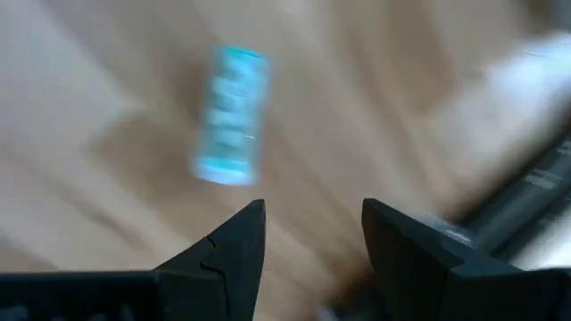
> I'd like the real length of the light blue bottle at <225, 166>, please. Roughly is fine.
~72 millimeters.
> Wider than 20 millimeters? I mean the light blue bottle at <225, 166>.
Yes.
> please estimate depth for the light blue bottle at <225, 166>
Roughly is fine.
~160 millimeters.
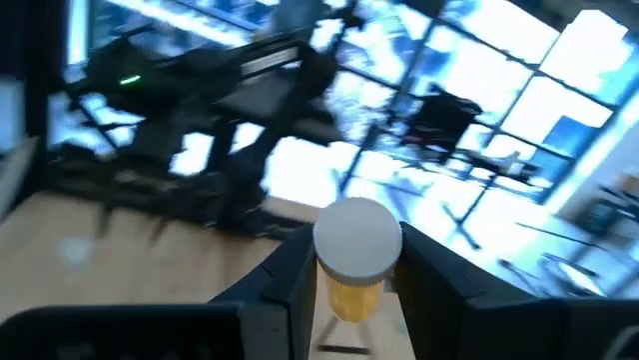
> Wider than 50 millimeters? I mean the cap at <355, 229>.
No.
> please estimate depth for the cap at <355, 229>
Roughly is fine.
~97 millimeters.
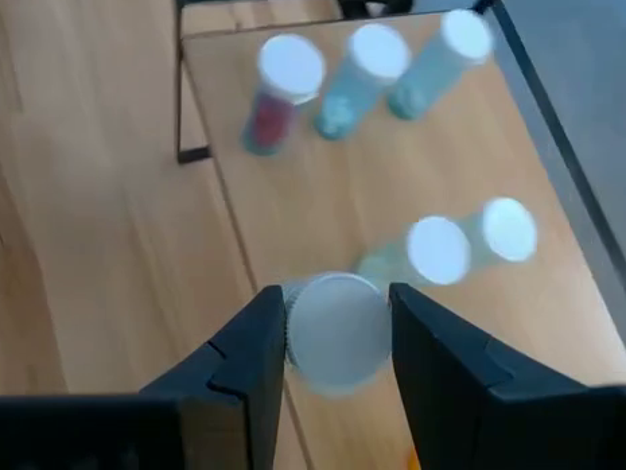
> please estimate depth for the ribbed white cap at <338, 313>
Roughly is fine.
~100 millimeters.
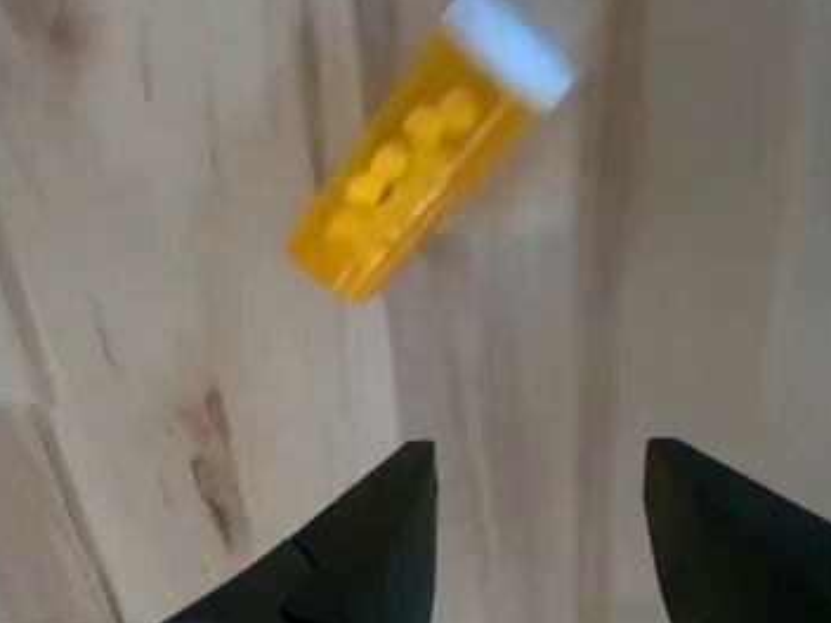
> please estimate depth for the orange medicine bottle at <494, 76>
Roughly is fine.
~141 millimeters.
